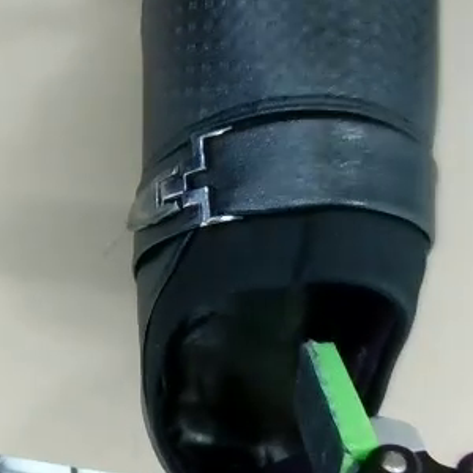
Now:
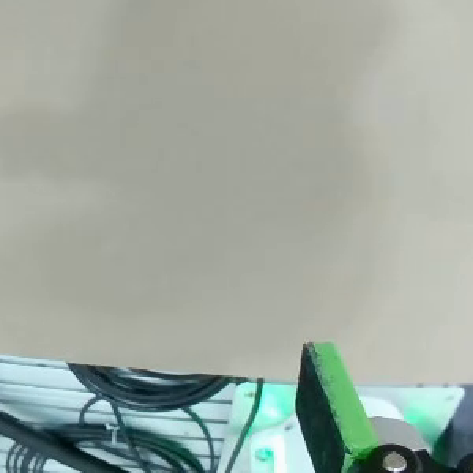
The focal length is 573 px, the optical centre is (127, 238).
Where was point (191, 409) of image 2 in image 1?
out of view
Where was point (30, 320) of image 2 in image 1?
hidden
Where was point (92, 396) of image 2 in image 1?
out of view
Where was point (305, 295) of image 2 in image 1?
out of view
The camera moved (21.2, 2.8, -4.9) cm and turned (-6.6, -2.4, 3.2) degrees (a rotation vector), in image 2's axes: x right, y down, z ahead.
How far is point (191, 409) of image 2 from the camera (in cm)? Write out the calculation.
Same point in image 1: out of view, so can't triangulate
Depth ≈ 55.2 cm
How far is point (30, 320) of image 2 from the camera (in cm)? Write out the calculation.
Same point in image 1: hidden, so can't triangulate
Depth ≈ 32.0 cm
